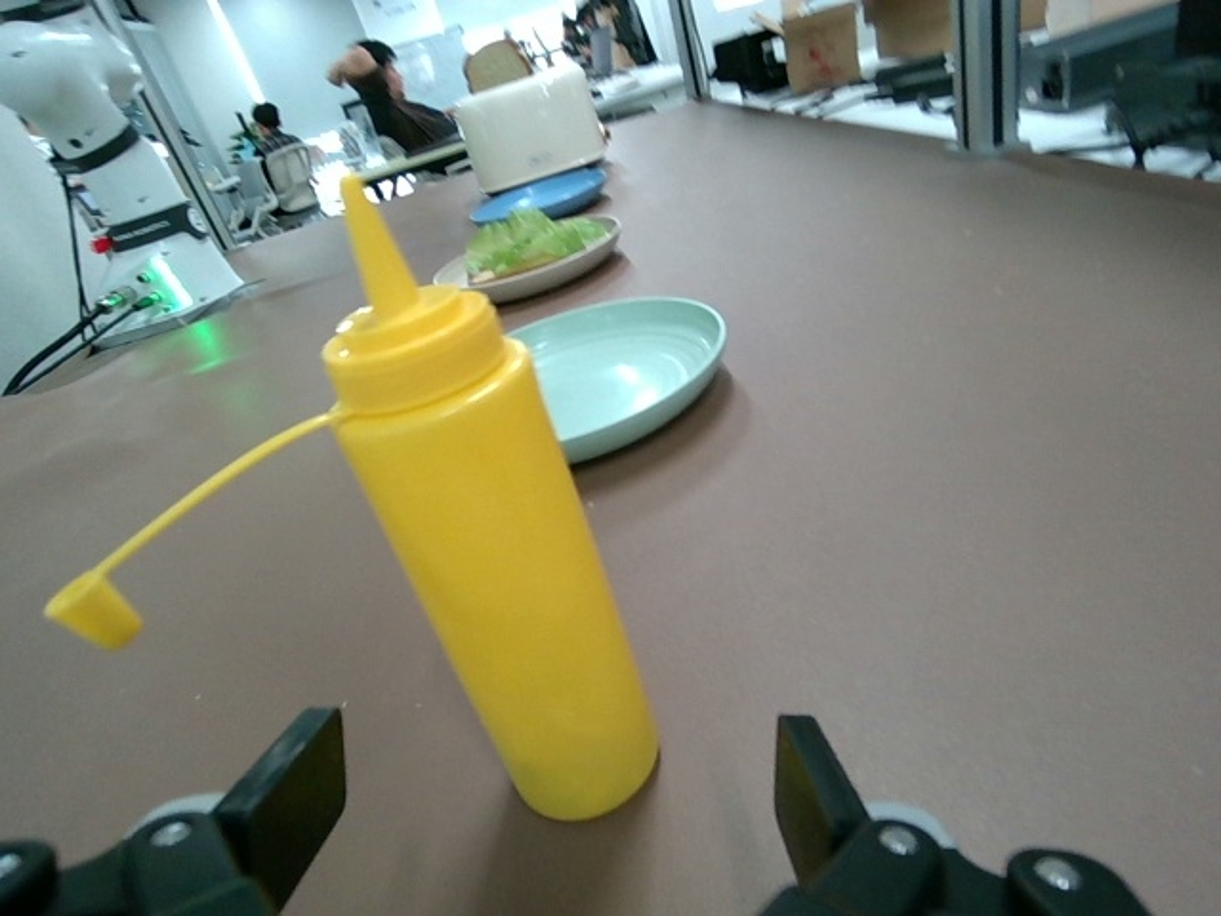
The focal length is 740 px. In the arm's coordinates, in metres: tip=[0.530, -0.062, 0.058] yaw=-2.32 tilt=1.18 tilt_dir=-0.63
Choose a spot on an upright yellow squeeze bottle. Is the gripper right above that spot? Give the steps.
Upright yellow squeeze bottle: pixel (487, 554)
Where the gripper would land: (639, 878)
Gap right in the image ≈ -0.007 m
Gap up in the image ≈ 0.019 m
Image right, in the arm's axes = (cos(yaw), sin(yaw)) = (cos(-2.32), sin(-2.32)) = (-0.681, -0.732)
Image up, in the arm's axes = (-sin(yaw), cos(yaw)) = (0.732, -0.681)
Move = gap right × image right + gap up × image up = -0.007 × (-0.681, -0.732) + 0.019 × (0.732, -0.681) = (0.019, -0.008) m
New position = tip + move = (0.530, -0.062) + (0.019, -0.008) = (0.549, -0.070) m
Distance to move = √(0.019² + (-0.008)²) = 0.021 m
Lined up (within 0.02 m)? 0.021 ≥ 0.02, so no
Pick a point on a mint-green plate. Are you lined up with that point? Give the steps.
Mint-green plate: pixel (622, 374)
Where the gripper would land: (639, 878)
Gap right in the image ≈ 0.003 m
Gap up in the image ≈ 0.317 m
Image right, in the arm's axes = (cos(yaw), sin(yaw)) = (cos(-2.32), sin(-2.32)) = (-0.681, -0.732)
Image up, in the arm's axes = (-sin(yaw), cos(yaw)) = (0.732, -0.681)
Move = gap right × image right + gap up × image up = 0.003 × (-0.681, -0.732) + 0.317 × (0.732, -0.681) = (0.230, -0.218) m
New position = tip + move = (0.530, -0.062) + (0.230, -0.218) = (0.760, -0.280) m
Distance to move = √(0.230² + (-0.218)²) = 0.317 m
Lined up (within 0.02 m)? 0.317 ≥ 0.02, so no
